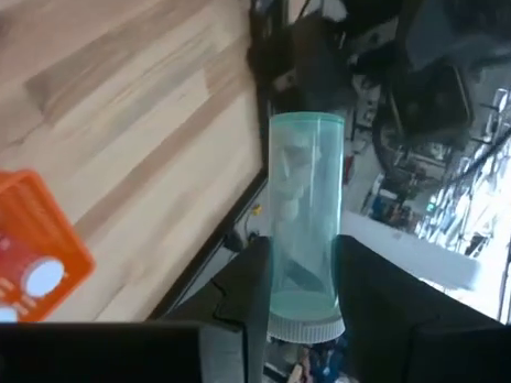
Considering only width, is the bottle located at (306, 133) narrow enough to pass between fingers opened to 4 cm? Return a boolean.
True

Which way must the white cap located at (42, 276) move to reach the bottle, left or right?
Right.

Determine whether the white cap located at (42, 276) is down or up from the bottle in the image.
Down.

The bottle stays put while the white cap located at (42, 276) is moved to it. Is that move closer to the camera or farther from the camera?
Closer.

